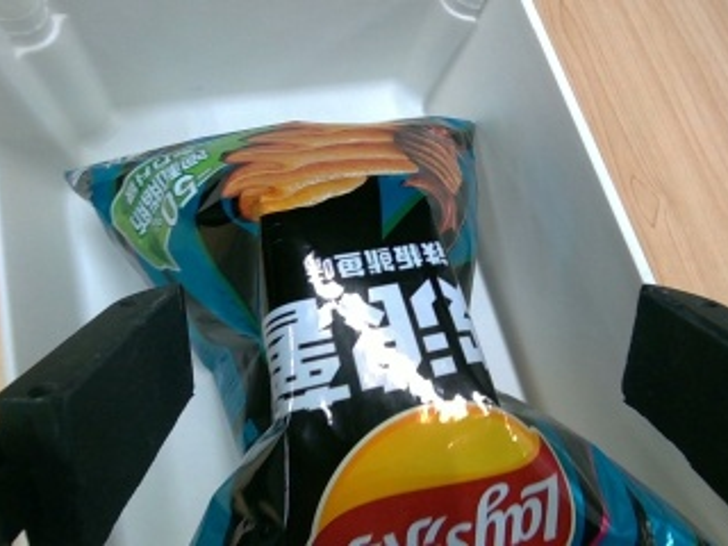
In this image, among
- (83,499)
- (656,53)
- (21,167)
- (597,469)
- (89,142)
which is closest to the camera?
(83,499)

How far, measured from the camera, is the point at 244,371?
0.167m

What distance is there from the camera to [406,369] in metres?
0.100

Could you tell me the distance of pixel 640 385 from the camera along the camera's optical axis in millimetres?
93

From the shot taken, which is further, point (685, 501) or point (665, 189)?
point (665, 189)

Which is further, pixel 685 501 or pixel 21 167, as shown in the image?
pixel 21 167

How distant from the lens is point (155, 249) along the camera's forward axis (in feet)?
0.492

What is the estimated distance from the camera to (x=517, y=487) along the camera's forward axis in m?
0.101

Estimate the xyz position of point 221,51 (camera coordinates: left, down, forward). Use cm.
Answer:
(6.0, -9.3, 20.7)

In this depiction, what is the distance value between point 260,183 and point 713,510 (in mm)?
156

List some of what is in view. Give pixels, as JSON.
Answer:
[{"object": "tray floor", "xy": [492, 351]}]

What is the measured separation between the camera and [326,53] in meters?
0.226

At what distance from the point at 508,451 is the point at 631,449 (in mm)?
102

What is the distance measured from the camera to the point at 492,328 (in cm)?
23.0

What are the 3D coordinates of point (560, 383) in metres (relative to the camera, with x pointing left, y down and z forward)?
(-0.082, 0.046, 0.204)

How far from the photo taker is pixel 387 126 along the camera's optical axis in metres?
0.165

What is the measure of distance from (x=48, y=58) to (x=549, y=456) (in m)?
0.200
